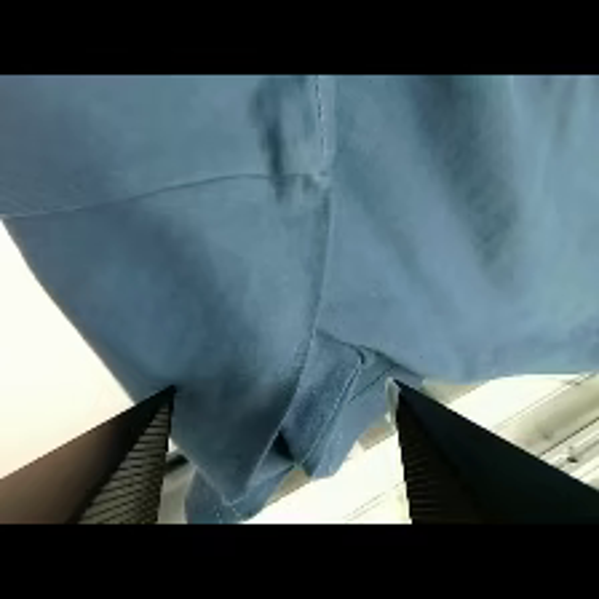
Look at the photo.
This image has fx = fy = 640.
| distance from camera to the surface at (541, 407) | 14.8in |
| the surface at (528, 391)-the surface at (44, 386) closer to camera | the surface at (44, 386) |
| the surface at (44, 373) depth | 8.5in |
